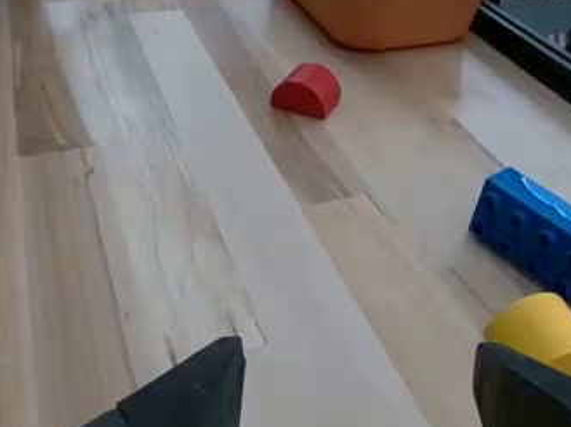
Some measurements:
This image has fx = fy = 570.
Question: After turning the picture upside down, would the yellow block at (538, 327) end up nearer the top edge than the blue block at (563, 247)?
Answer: Yes.

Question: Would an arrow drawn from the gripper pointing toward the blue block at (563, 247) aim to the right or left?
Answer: Right.

